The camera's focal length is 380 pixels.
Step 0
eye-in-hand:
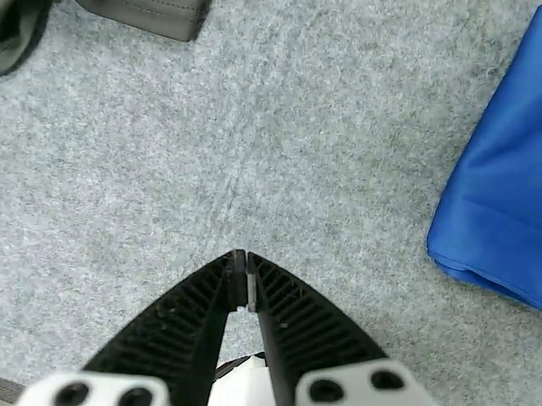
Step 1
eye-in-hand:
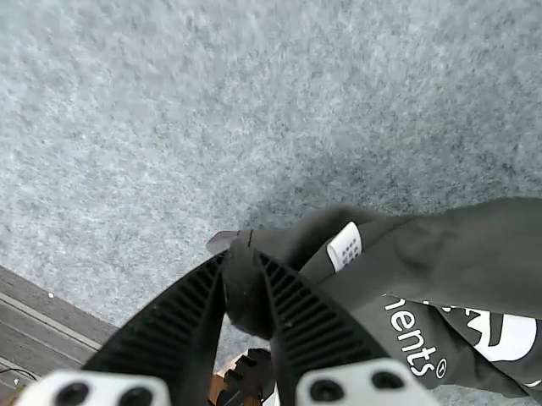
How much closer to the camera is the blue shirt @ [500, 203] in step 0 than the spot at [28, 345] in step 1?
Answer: 1.343 m.
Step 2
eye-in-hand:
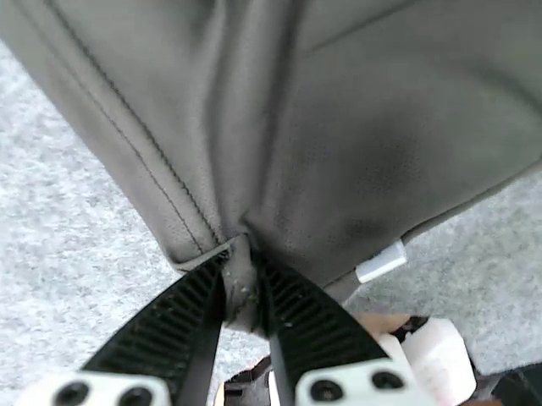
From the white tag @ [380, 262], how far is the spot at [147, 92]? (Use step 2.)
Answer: 0.102 m.
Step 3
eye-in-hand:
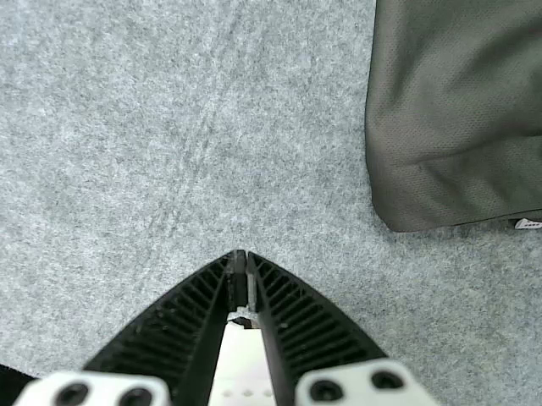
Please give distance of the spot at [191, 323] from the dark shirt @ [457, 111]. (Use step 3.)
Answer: 0.189 m.
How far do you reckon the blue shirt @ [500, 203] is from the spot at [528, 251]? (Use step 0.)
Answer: 0.036 m.
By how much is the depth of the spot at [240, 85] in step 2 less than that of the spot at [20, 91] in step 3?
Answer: 0.097 m.
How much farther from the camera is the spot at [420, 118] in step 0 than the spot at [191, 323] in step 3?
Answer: 0.144 m.
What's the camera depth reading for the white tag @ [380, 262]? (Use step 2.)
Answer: 0.147 m.
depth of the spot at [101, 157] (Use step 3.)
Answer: 0.221 m.
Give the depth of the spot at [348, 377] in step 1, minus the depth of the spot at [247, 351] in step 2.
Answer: -0.117 m.
